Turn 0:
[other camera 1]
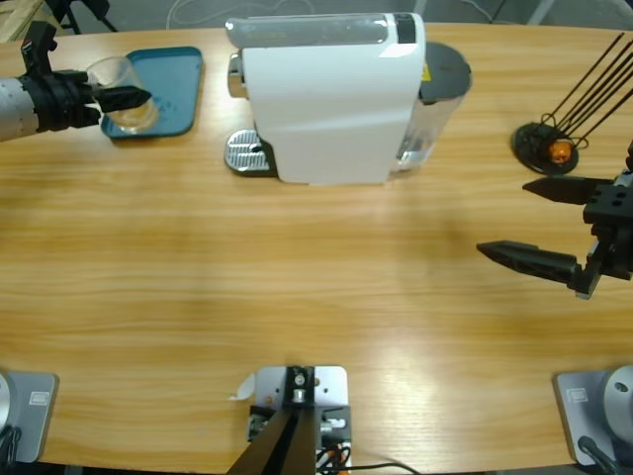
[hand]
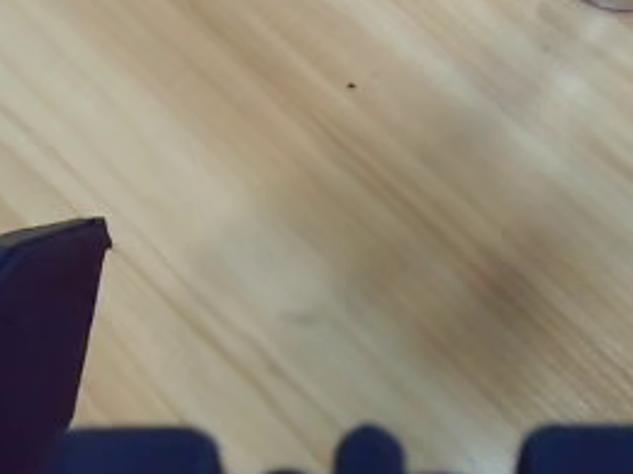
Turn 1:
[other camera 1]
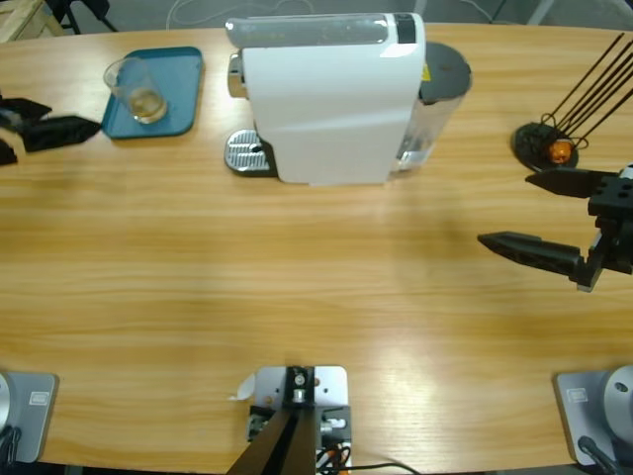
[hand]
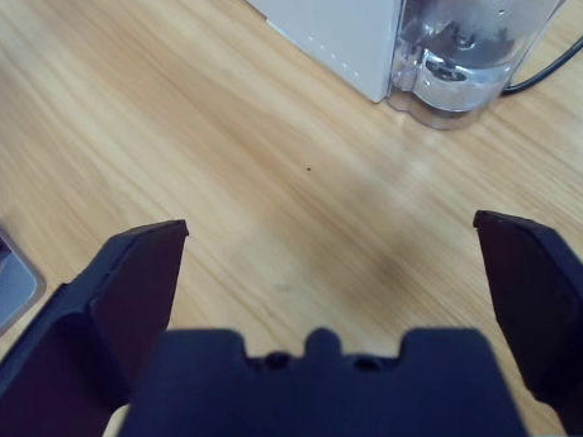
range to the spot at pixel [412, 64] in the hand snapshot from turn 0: 278 millimeters
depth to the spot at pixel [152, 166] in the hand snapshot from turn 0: 281 millimeters
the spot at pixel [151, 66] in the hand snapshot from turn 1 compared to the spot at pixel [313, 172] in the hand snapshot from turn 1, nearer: The spot at pixel [313, 172] in the hand snapshot from turn 1
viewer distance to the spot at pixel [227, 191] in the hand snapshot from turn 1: 291 millimeters
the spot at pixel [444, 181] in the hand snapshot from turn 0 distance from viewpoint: 265 millimeters
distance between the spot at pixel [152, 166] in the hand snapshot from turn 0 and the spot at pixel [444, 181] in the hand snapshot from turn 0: 111 millimeters
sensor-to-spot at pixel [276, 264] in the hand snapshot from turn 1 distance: 269 millimeters
